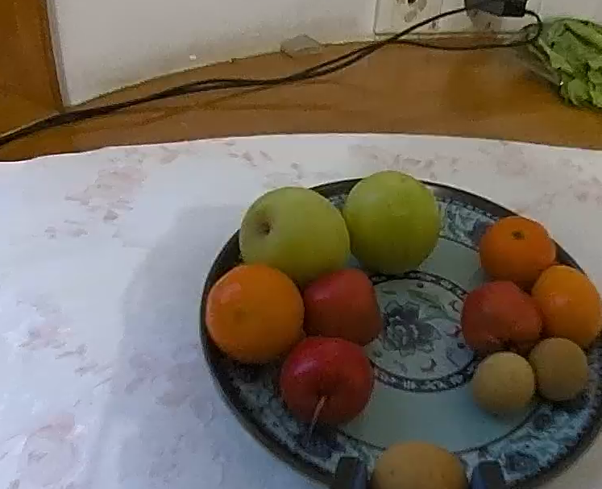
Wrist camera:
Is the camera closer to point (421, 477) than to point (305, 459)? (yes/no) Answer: yes
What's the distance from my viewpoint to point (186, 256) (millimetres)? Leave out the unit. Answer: 243
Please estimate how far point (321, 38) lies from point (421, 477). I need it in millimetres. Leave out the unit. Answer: 489
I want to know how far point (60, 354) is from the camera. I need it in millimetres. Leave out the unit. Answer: 197
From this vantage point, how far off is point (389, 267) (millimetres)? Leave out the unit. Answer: 216
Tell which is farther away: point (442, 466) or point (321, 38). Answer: point (321, 38)
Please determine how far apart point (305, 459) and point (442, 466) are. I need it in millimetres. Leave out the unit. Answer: 54
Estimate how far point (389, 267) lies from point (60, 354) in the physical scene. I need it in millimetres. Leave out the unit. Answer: 152
